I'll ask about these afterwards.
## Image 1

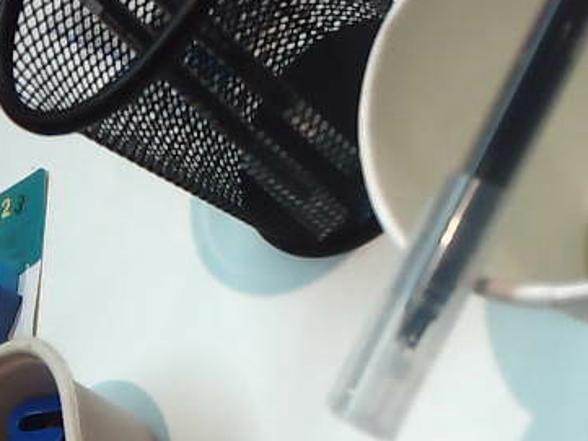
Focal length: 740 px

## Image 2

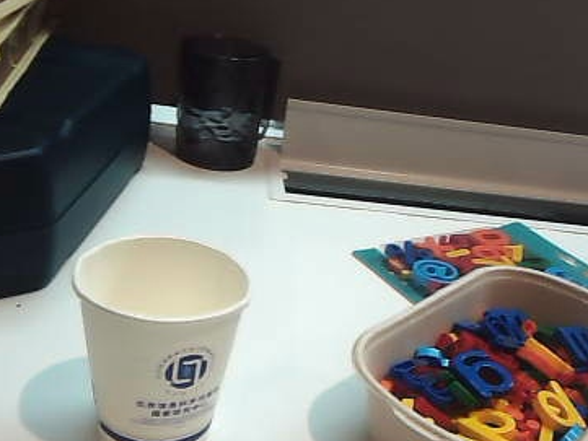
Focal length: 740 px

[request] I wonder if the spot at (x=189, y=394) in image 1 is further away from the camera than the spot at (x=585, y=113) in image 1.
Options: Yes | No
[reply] Yes
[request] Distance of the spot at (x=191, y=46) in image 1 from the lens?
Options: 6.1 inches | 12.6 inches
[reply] 6.1 inches
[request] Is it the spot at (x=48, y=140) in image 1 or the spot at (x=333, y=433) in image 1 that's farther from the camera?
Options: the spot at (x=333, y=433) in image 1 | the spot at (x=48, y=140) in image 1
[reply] the spot at (x=48, y=140) in image 1
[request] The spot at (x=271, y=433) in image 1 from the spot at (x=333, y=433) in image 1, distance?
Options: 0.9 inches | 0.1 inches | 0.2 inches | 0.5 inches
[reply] 0.9 inches
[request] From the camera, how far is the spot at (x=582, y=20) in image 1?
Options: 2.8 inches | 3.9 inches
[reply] 3.9 inches
